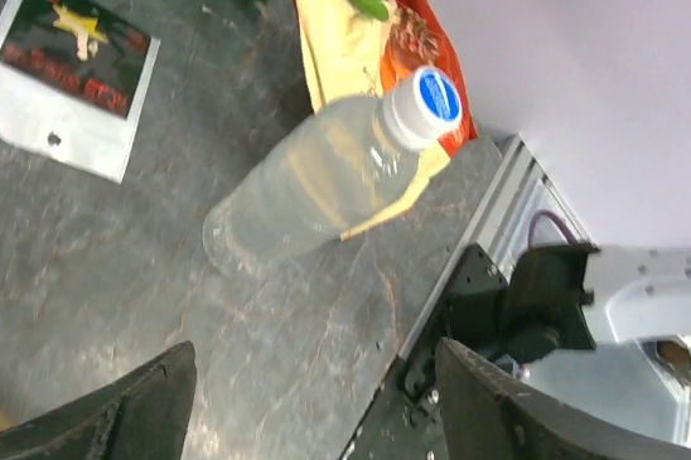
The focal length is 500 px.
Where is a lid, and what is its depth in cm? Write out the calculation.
Position in the image: (421, 110)
Edges: (391, 132), (454, 86)
Apparent size = √((454 − 391)² + (132 − 86)²) = 78 px
Real size ≈ 3.5 cm
Depth = focal length × real size ÷ apparent size = 500 × 3.5 ÷ 78 = 22.4 cm
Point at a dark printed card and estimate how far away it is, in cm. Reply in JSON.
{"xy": [66, 40], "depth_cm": 32.9}
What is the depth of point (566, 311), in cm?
36.5
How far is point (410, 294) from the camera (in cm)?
48.0
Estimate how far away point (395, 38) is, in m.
0.469
